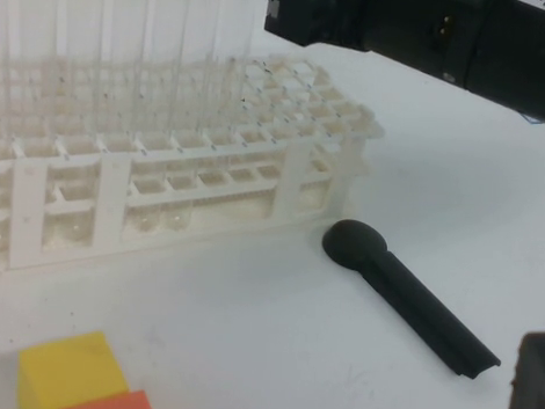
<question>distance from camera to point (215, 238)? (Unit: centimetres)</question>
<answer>About 44.5 centimetres</answer>
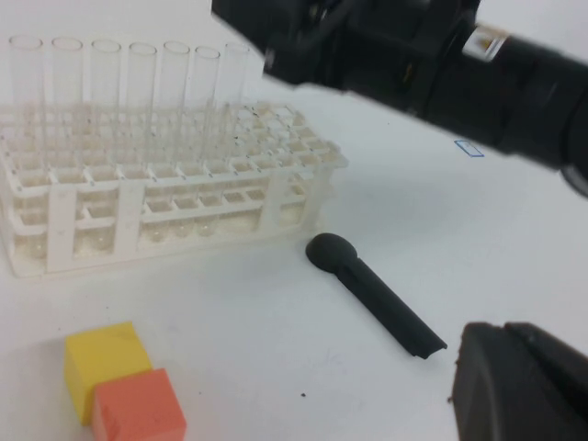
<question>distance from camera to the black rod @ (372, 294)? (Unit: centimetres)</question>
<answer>About 41.9 centimetres</answer>
